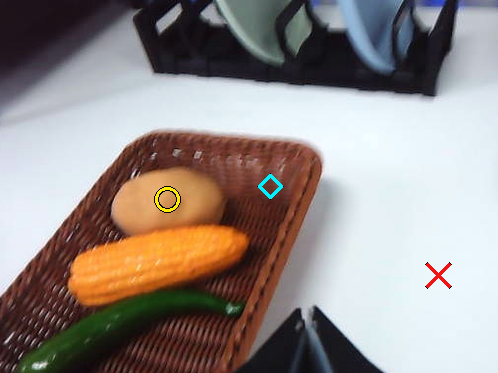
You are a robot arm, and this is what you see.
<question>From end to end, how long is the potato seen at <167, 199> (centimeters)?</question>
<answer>Around 9.0 centimetres</answer>
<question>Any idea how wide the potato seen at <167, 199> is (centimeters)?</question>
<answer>Around 5.0 centimetres</answer>
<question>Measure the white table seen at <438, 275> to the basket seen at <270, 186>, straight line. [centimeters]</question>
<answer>Around 17.4 centimetres</answer>
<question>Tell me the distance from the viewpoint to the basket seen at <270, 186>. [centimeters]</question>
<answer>Around 42.3 centimetres</answer>
